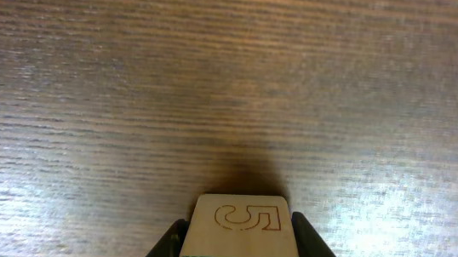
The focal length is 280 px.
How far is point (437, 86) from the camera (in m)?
0.090
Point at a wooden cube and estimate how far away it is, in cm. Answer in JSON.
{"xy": [238, 254], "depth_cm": 7.0}
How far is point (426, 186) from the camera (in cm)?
10.0
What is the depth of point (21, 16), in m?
0.081
